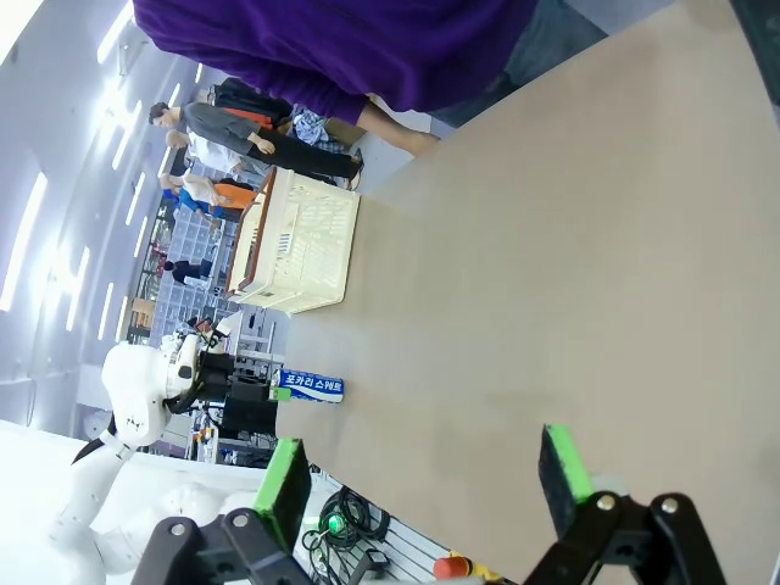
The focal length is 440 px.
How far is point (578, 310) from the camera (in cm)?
40.3
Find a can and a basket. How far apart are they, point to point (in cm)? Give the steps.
Can: at (312, 386), depth ≈ 81.7 cm
Basket: at (299, 238), depth ≈ 88.4 cm
Difference in the image plane ≈ 29.6 cm
Depth difference = 88.4 - 81.7 = 6.7 cm
Straight-line distance = √(difference in the image plane² + depth difference²) = √(29.6² + 6.7²) = 30.3 cm
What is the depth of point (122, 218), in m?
4.977
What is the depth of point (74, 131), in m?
3.036
